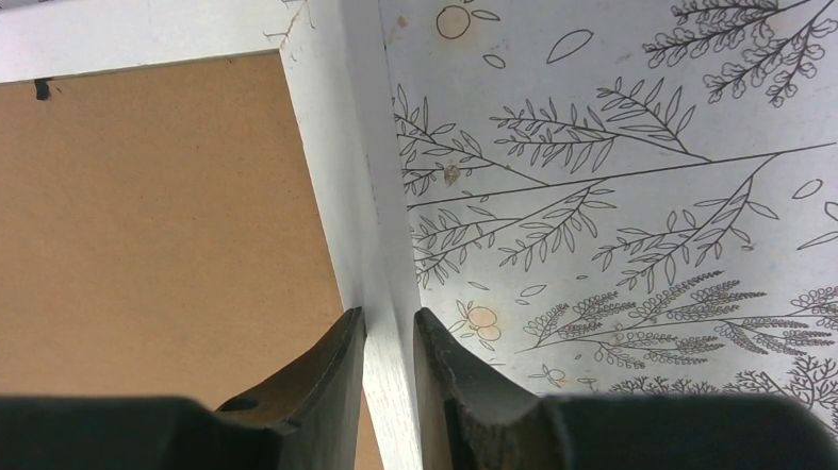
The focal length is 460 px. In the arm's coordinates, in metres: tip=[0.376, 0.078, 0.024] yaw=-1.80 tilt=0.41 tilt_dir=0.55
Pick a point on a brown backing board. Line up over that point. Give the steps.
Brown backing board: pixel (133, 271)
Spot straight below the gripper: (390, 313)
Offset right in the picture ≈ -0.107 m
Offset up in the picture ≈ -0.005 m (measured in the arm's xy plane; from this camera angle, the point appears above the landing spot)
Picture right, in the arm's axes = (cos(yaw), sin(yaw)) = (cos(-1.80), sin(-1.80)) = (-0.227, -0.974)
Picture up, in the arm's axes = (-sin(yaw), cos(yaw)) = (0.974, -0.227)
Move = offset right × picture right + offset up × picture up = -0.107 × (-0.227, -0.974) + (-0.005) × (0.974, -0.227) = (0.019, 0.105) m
Target = tip + move = (0.376, 0.078) + (0.019, 0.105) = (0.395, 0.183) m
Distance to move = √(0.019² + 0.105²) = 0.107 m
Lined up before the move (within 0.02 m)? 0.107 ≥ 0.02, so no
